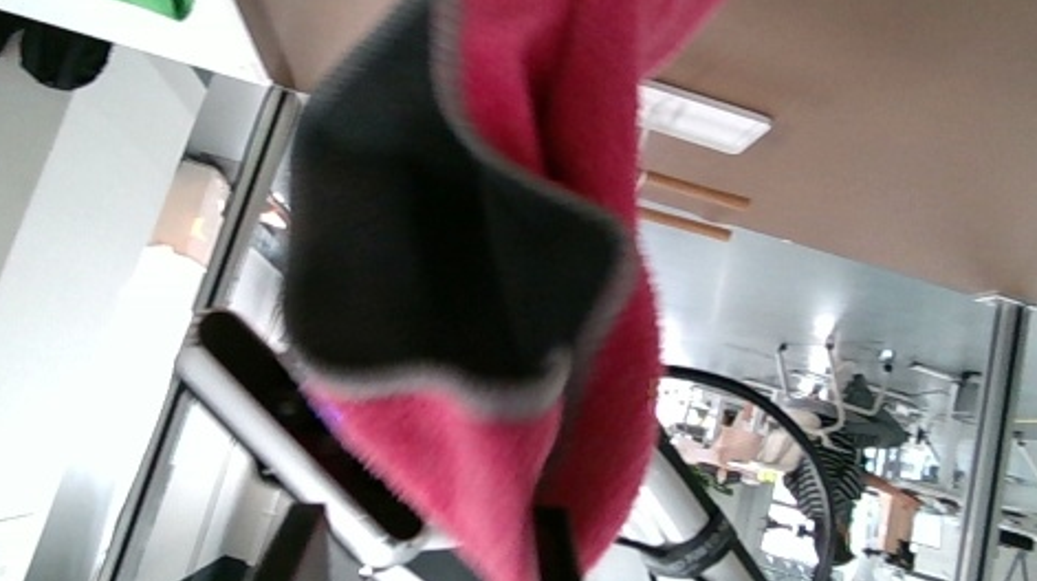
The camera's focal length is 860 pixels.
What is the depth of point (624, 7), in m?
0.230
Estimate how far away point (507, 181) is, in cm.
19.5
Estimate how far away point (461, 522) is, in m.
0.190
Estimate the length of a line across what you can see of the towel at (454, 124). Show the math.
Actual size ≈ 8.3 cm
Opposite edges: (314, 96), (637, 162)
Apparent size = √((637 - 314)² + (162 - 96)²) = 330 px
